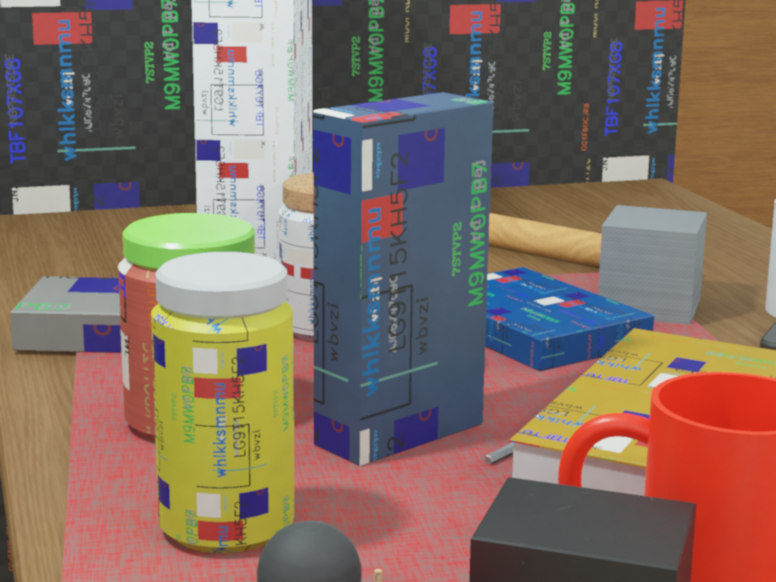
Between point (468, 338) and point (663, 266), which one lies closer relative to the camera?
point (468, 338)

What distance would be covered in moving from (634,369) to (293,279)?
0.777 ft

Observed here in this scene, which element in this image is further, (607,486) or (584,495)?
(607,486)

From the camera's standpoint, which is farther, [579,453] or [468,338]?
[468,338]

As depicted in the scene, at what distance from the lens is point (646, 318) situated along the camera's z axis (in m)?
0.949

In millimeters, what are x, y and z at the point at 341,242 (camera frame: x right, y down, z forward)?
(-23, -24, 745)

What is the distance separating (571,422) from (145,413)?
8.77 inches

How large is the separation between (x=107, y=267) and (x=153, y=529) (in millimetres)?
461

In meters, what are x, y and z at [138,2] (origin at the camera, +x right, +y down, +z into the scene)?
(-0.210, -0.243, 1.262)

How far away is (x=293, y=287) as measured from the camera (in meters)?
0.949

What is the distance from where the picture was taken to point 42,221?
1258 millimetres

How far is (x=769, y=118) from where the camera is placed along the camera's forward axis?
4.504 meters

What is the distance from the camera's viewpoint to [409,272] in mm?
761

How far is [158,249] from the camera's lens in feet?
2.499

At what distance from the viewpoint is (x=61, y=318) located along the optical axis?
926 millimetres

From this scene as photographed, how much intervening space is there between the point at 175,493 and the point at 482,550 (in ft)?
0.587

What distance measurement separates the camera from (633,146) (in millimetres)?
1433
